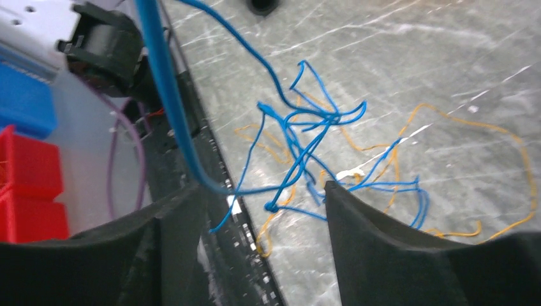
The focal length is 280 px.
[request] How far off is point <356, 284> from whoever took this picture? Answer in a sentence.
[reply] Point <356, 284> sits 8.8 cm from the camera.
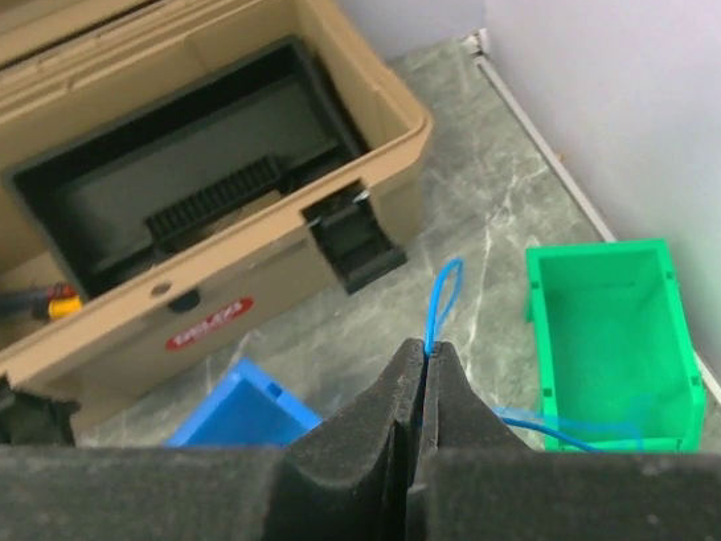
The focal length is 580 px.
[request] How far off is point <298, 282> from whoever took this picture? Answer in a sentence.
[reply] Point <298, 282> sits 52.4 cm from the camera.
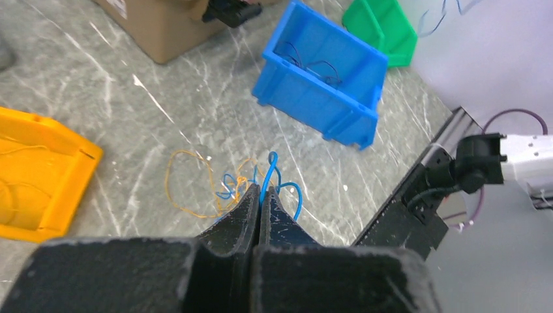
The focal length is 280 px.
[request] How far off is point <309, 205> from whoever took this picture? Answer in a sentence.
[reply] Point <309, 205> sits 46.5 cm from the camera.
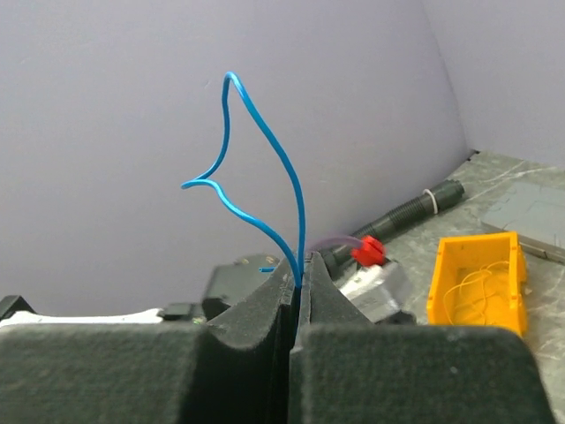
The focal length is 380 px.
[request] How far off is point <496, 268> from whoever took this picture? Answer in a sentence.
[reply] Point <496, 268> sits 59.8 cm from the camera.
